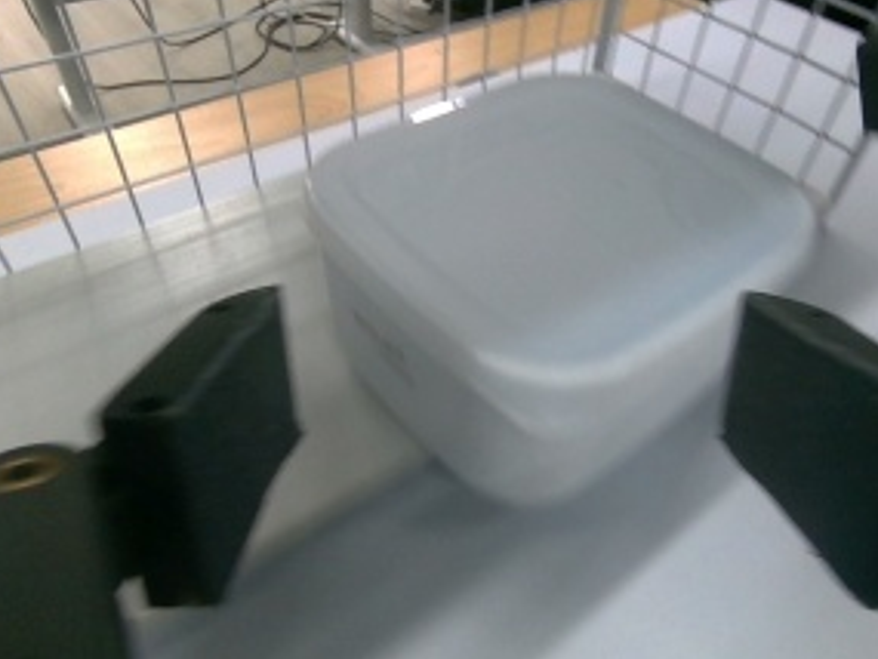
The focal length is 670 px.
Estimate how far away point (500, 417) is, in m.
0.155
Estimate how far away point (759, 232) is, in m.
0.184
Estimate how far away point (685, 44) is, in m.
0.439
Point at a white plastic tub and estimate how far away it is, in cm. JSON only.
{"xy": [552, 272], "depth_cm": 16.7}
